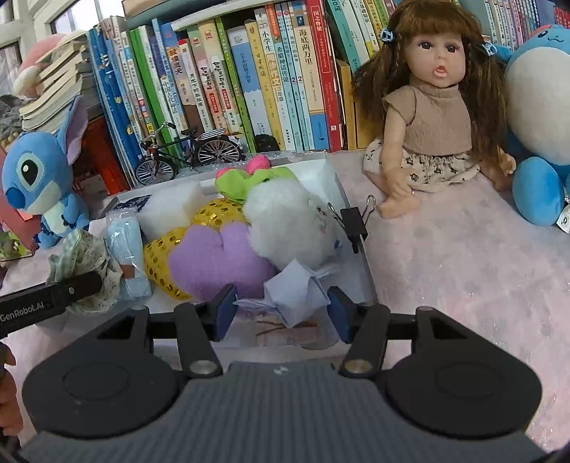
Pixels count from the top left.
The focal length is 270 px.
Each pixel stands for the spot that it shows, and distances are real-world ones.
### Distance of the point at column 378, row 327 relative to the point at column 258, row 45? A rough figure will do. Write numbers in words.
Thirty-eight centimetres.

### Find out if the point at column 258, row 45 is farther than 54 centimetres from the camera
No.

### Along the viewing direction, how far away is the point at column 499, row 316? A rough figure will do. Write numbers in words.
Fourteen centimetres.

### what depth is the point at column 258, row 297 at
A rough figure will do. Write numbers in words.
Eighteen centimetres.

